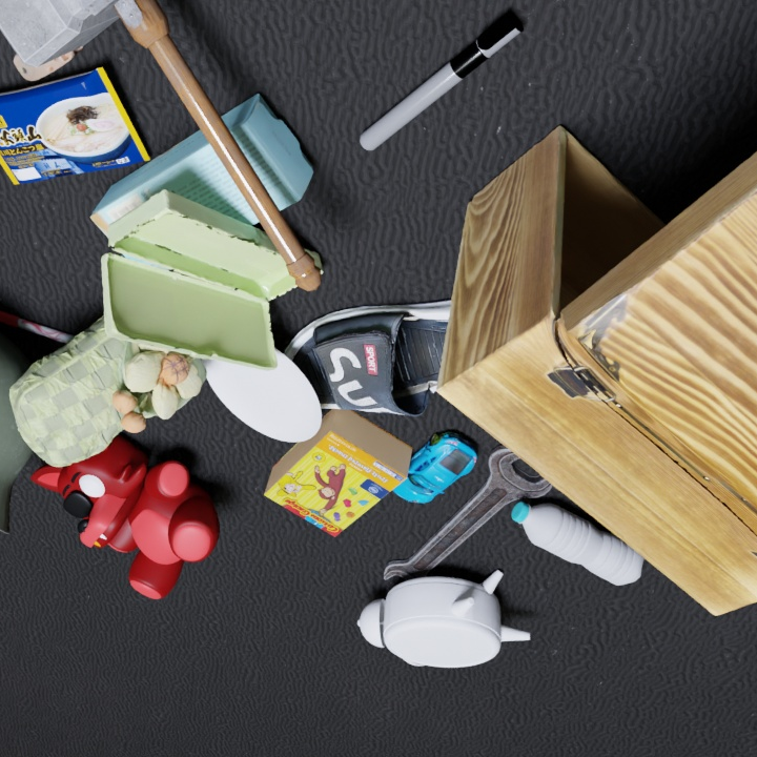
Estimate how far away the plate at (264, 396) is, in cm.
90.5
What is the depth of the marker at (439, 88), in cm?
68.6
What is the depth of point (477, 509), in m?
0.99
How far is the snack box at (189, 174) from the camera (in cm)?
77.4
